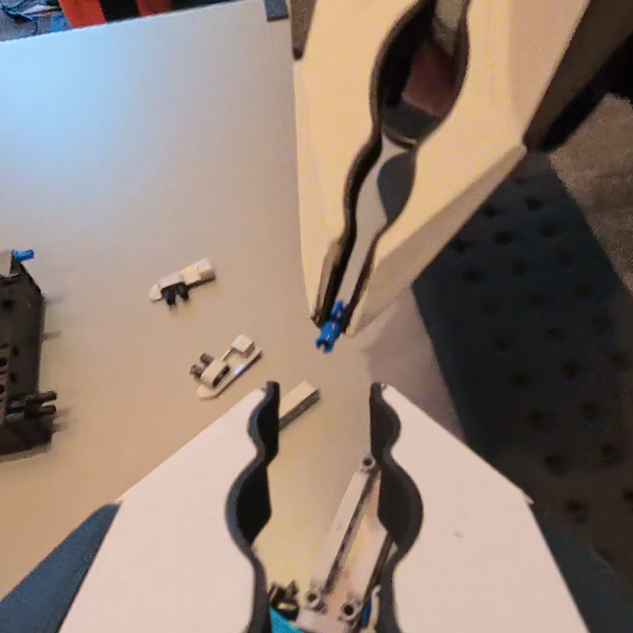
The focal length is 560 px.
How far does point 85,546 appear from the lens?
0.262ft

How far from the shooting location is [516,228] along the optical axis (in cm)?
31.2

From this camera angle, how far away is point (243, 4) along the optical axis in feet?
1.751

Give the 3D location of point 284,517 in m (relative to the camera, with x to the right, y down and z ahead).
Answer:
(-0.014, 0.090, 0.233)

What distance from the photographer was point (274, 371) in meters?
0.287

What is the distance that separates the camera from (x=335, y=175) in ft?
0.512

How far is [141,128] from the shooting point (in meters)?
0.432

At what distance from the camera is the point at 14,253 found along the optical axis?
0.308 m

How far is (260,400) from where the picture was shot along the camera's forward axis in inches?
4.85

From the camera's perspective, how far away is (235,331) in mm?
306
